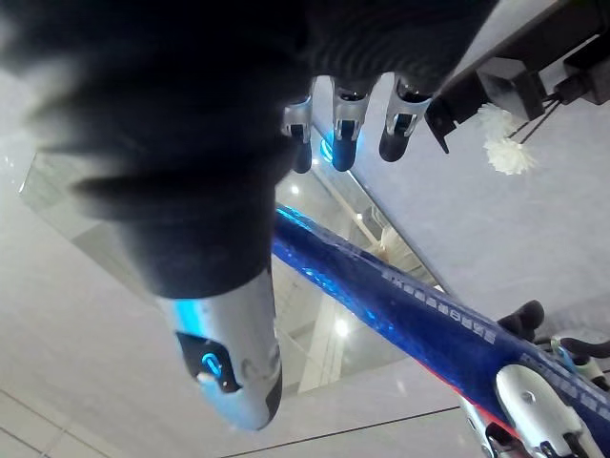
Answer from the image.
estimated depth of point [555, 426] ... 7.4 centimeters
estimated depth of point [264, 339] ... 6.8 centimeters
estimated depth of point [203, 218] ... 4.8 centimeters
estimated depth of point [368, 297] ... 11.4 centimeters
estimated depth of point [233, 386] ... 6.8 centimeters
